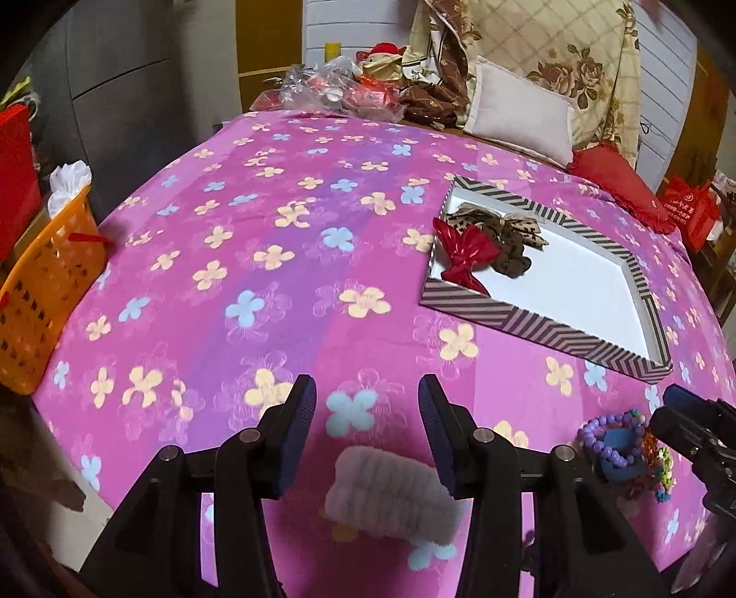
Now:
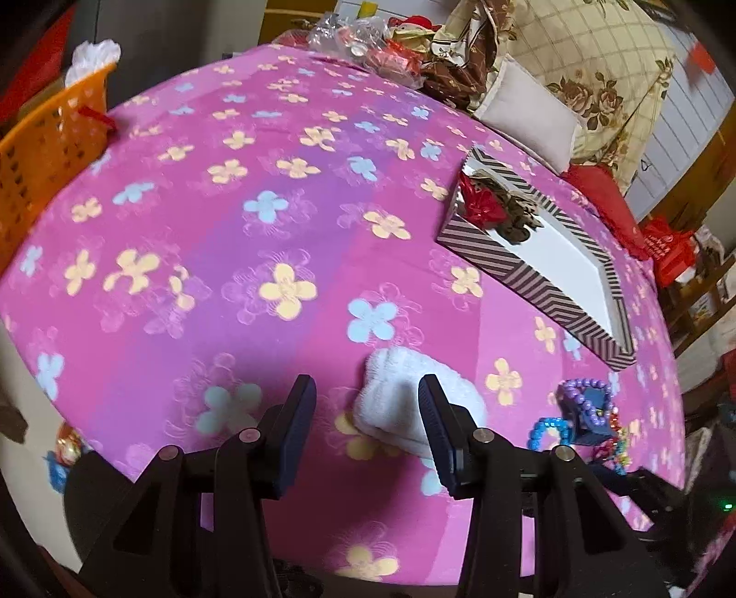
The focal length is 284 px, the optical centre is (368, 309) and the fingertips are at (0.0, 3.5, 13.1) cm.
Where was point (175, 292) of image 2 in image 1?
[177, 404]
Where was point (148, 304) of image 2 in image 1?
[158, 416]
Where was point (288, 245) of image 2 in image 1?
[266, 347]
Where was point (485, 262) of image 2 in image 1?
[477, 316]
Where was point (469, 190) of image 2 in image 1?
[448, 236]
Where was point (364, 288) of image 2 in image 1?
[341, 379]
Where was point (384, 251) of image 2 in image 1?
[361, 333]
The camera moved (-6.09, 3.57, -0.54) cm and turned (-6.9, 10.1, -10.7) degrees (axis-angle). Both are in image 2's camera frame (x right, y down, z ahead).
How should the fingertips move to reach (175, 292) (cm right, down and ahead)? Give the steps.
Match in image 1: (177, 404)
Lens distortion: too large to triangulate
Depth ≈ 16.2 cm
Right of the camera ≈ -13.2 cm
Down from the camera ≈ -1.2 cm
Offset = (right, down, depth) − fingertips = (-13.2, -1.2, 16.2) − (0.0, 3.5, 13.1) = (-13.2, -4.7, 3.1) cm
Between the fingers? no
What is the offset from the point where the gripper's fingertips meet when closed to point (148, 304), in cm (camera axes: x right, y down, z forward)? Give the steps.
Match in image 1: (158, 416)
Lens distortion: too large to triangulate
Depth ≈ 15.0 cm
Right of the camera ≈ -15.0 cm
Down from the camera ≈ -0.3 cm
Offset = (right, down, depth) − fingertips = (-15.0, -0.3, 15.0) − (0.0, 3.5, 13.1) = (-15.0, -3.8, 1.9) cm
Between the fingers? no
